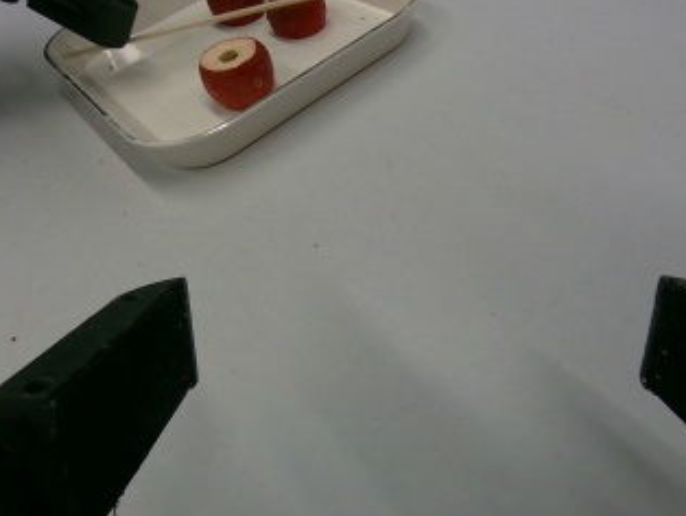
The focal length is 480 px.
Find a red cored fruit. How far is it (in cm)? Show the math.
Pixel: (237, 68)
Opposite edges: (203, 85), (272, 62)
Apparent size = √((272 - 203)² + (85 - 62)²) = 73 px
Real size ≈ 3.0 cm
Distance from the camera = focal length × real size / apparent size = 480 × 3.0 / 73 = 19.7 cm
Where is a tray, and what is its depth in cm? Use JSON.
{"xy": [136, 79], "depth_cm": 23.6}
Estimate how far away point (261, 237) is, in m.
0.165
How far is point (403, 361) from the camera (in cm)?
13.0
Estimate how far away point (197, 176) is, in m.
0.189
